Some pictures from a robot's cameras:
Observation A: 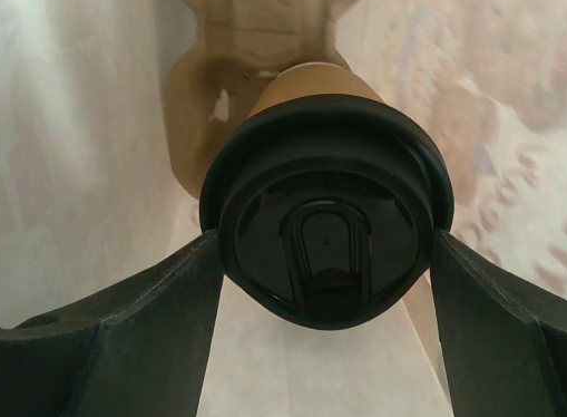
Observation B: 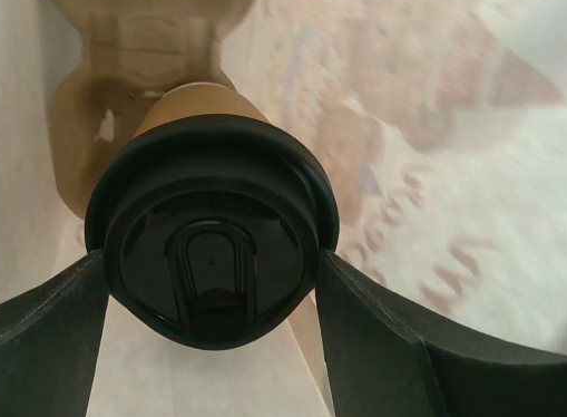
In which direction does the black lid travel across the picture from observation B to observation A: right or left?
right
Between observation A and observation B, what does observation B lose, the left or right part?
left
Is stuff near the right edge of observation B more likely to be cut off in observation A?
yes
